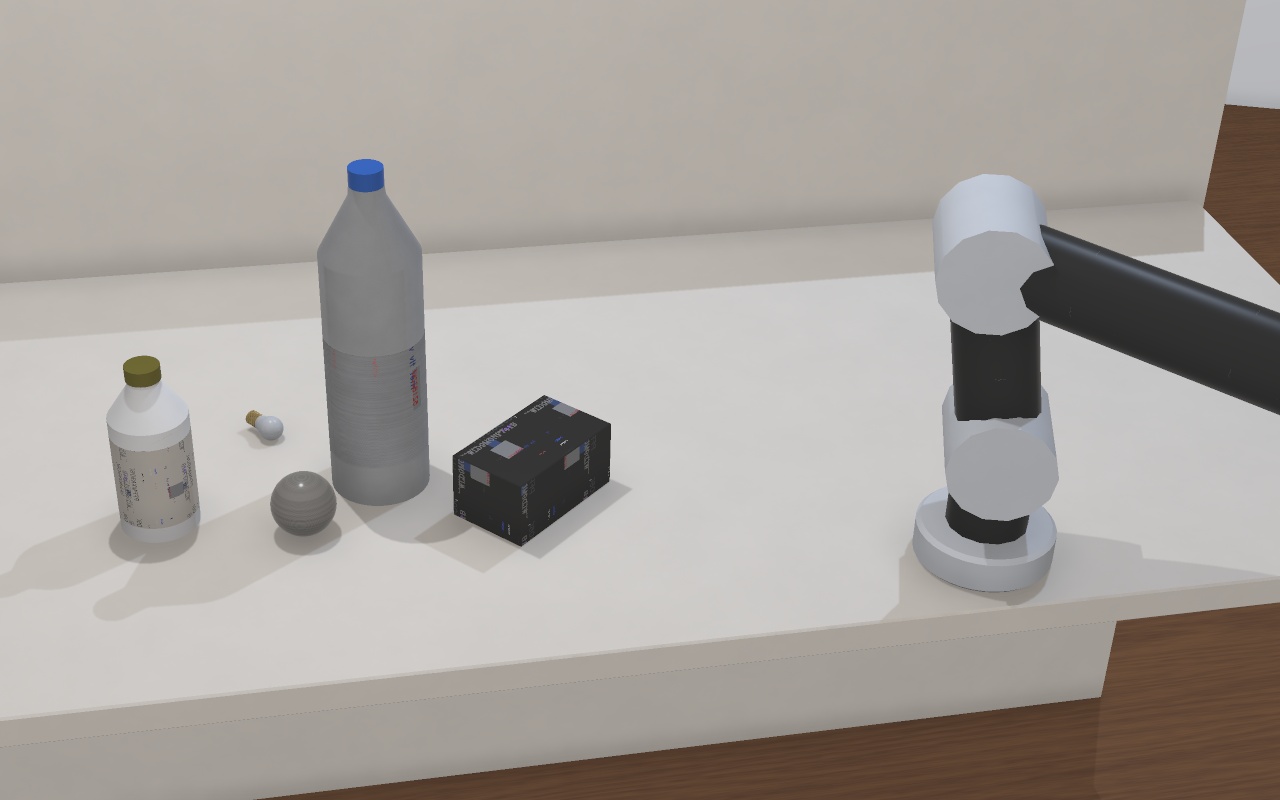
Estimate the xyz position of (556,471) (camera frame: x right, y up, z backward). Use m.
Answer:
(-0.073, -0.062, -1.668)

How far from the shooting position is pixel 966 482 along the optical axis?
1.58 meters

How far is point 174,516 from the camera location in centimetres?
164.6

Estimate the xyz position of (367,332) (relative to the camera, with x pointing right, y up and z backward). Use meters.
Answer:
(-0.229, 0.057, -1.613)

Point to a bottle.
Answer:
(374, 345)

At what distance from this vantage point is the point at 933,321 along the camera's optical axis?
201.8cm

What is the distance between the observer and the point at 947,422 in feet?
5.31

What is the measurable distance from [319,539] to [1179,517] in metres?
0.77

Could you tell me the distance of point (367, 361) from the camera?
162.8 cm

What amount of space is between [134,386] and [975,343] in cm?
69.0

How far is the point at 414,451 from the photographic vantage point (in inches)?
66.84

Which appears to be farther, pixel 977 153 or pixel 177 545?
pixel 977 153

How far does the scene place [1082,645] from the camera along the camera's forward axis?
103.90 inches

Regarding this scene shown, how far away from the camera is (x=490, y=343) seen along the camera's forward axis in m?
1.95

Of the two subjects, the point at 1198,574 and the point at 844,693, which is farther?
the point at 844,693

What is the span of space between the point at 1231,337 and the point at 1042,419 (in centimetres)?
21.2

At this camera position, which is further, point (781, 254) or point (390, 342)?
point (781, 254)

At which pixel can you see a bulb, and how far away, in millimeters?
[265,425], 1778 millimeters

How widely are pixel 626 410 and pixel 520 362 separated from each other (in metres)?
0.14
